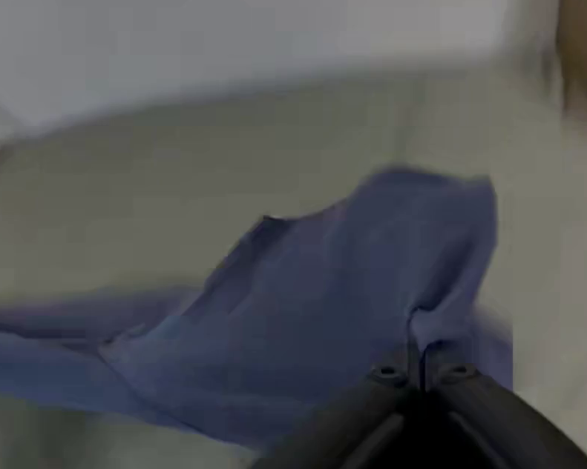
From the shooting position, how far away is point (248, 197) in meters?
0.502

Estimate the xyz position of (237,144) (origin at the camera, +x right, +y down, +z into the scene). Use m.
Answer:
(-0.081, -0.124, 0.587)

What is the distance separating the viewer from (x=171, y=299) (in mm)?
421

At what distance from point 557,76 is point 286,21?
0.509 m

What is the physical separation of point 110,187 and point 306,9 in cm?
47.0

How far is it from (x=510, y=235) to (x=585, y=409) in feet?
0.586

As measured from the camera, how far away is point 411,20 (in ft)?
2.304

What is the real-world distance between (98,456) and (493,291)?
1.248 feet

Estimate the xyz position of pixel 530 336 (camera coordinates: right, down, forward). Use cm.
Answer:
(17.9, 8.6, 28.9)

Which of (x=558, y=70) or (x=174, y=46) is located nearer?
(x=558, y=70)

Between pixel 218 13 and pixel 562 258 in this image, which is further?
pixel 218 13

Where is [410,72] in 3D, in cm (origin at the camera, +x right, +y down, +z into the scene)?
(17.5, -25.4, 60.6)

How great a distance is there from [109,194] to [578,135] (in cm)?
64.5

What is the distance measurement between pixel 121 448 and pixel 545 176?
495 mm

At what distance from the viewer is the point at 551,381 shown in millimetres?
259

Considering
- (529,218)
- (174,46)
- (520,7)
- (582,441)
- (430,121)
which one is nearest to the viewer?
(582,441)

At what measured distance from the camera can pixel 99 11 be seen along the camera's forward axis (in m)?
0.767

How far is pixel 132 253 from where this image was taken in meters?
0.496

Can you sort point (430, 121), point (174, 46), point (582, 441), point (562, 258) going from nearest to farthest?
point (582, 441)
point (562, 258)
point (430, 121)
point (174, 46)

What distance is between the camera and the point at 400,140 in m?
0.495

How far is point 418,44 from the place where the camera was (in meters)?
0.675

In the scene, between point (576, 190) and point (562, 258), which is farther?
point (576, 190)

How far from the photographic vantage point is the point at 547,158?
407 millimetres
